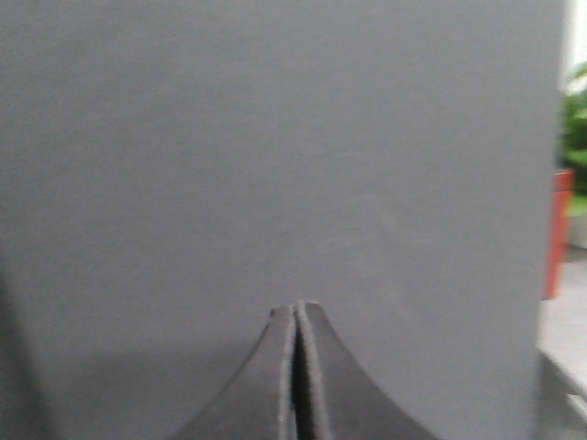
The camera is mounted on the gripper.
Question: I'd like to know which is nearer the camera: point (317, 384) or point (373, 157).
a: point (317, 384) b: point (373, 157)
Answer: a

Question: For point (318, 399) and point (269, 326), which is farther from the camera?
a: point (269, 326) b: point (318, 399)
Answer: a

Question: Which one is closer up, point (339, 330) or point (278, 405)?
a: point (339, 330) b: point (278, 405)
Answer: b

